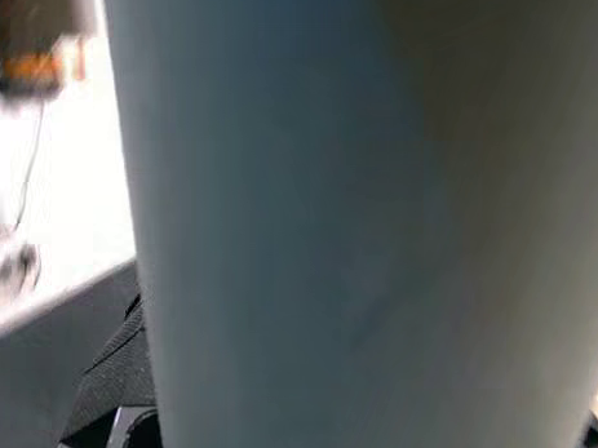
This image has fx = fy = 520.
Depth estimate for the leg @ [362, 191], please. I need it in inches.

1.7 in

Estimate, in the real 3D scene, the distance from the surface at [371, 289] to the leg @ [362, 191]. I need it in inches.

0.4 in

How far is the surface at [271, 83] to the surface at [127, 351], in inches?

2.0 in

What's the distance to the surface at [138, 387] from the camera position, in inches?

2.7 in

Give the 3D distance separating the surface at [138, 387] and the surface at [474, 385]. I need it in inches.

1.6 in

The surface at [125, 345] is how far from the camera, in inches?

3.0 in

